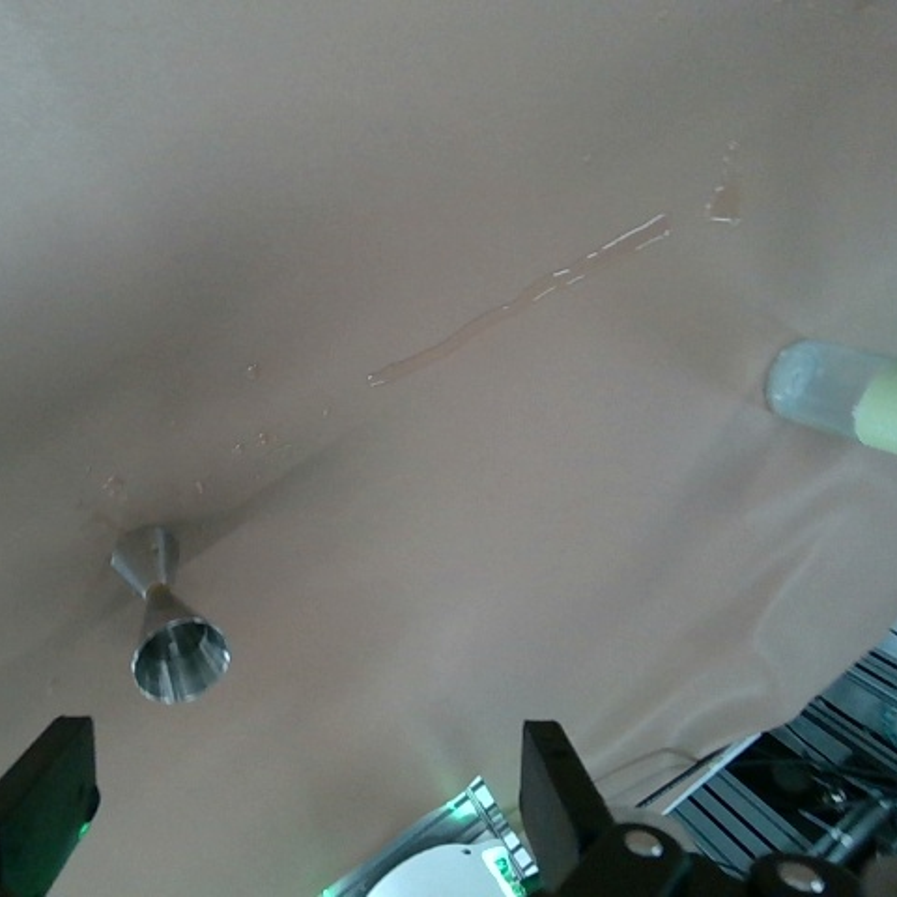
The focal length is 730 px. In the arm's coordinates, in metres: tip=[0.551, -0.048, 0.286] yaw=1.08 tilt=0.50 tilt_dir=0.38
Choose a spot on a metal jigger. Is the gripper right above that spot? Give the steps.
Metal jigger: at (184, 654)
Going straight down, the gripper lands at: (135, 381)
Offset right in the image ≈ -0.006 m (measured in the arm's xy plane; from this camera angle, the point appears right of the landing spot)
Offset up in the image ≈ -0.122 m
Image right, in the arm's axes = (cos(yaw), sin(yaw)) = (cos(1.08), sin(1.08)) = (0.471, 0.882)
Image up, in the arm's axes = (-sin(yaw), cos(yaw)) = (-0.882, 0.471)
Move = offset right · image right + offset up · image up = -0.006 · (0.471, 0.882) + (-0.122) · (-0.882, 0.471) = (0.105, -0.063) m
Goal = tip + move = (0.551, -0.048) + (0.105, -0.063) = (0.656, -0.111) m
Distance to move = √(0.105² + (-0.063)²) = 0.122 m
Lined up (within 0.02 m)? 0.122 ≥ 0.02, so no
